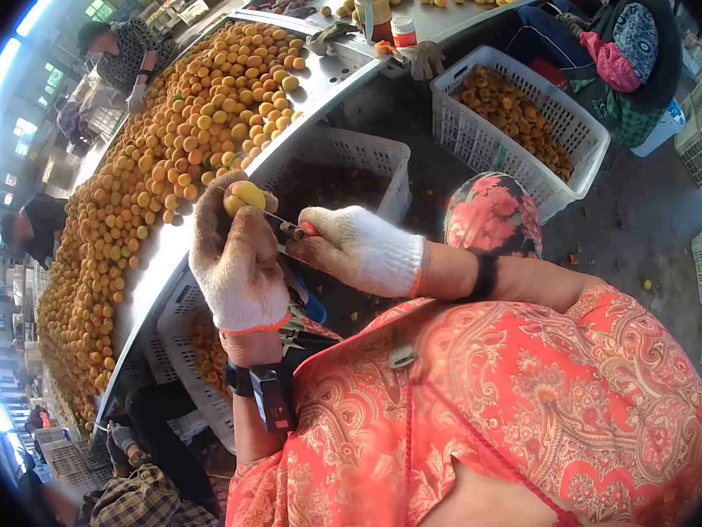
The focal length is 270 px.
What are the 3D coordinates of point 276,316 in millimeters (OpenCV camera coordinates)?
(-66, 47, 228)

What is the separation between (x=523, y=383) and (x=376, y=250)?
15.2 centimetres

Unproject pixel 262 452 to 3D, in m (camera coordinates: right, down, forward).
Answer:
(-0.098, 0.205, 0.229)

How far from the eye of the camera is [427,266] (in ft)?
0.746

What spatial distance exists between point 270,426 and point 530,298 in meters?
0.271

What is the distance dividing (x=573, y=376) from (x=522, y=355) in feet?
0.144

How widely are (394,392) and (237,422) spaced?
0.625 ft

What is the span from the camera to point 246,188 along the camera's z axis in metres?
0.201

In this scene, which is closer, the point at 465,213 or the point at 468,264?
the point at 468,264

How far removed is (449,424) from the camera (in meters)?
0.154

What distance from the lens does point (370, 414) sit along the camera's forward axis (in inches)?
7.27

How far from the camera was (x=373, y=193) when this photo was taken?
0.783 metres

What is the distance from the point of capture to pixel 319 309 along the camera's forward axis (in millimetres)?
860

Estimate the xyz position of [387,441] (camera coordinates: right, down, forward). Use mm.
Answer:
(25, 126, 160)

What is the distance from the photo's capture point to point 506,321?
18.3cm

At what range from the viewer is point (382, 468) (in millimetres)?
140

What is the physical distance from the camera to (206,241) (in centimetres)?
19.7

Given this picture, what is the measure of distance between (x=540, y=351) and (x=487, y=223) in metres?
0.229

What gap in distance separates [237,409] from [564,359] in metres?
0.311
